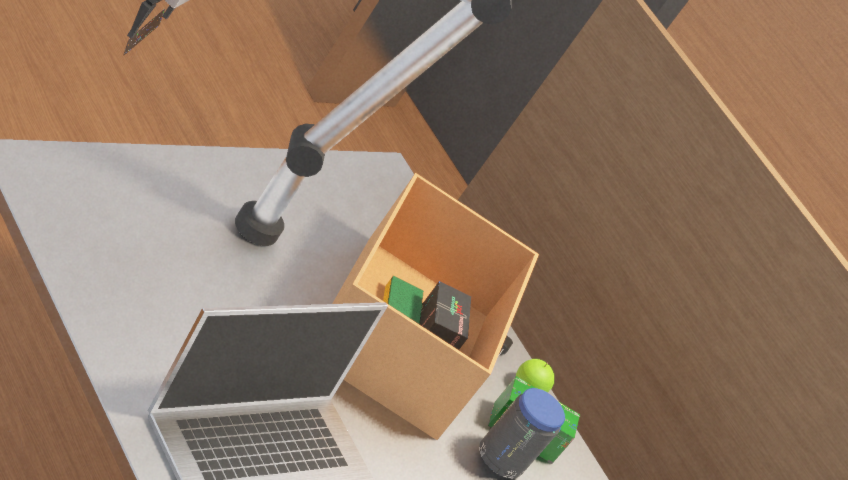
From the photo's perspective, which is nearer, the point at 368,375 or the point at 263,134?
the point at 368,375

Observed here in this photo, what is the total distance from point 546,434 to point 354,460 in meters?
0.324

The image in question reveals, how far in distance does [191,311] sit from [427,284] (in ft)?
1.729

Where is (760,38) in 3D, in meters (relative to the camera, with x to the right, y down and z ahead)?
(1.235, -0.739, 6.402)

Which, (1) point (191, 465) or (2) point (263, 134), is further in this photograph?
(2) point (263, 134)

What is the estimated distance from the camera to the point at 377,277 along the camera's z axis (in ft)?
10.060

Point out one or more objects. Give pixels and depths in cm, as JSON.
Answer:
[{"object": "sponge", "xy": [404, 298], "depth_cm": 301.3}, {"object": "box", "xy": [447, 314], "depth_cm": 295.7}]

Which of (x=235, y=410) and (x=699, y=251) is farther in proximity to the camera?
(x=699, y=251)

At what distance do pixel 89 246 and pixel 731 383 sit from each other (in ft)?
3.839

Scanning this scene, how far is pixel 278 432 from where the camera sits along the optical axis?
264.5 cm

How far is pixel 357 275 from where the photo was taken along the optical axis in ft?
9.049

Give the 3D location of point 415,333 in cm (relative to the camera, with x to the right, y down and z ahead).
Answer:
(-1.3, 14.7, 274.7)

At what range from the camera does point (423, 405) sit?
110.79 inches

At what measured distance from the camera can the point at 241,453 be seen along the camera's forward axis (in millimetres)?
2573

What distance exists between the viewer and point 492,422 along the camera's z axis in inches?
115.33

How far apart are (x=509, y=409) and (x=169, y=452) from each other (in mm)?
599

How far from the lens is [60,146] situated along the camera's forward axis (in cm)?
288.0

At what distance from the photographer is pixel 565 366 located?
3.428 meters
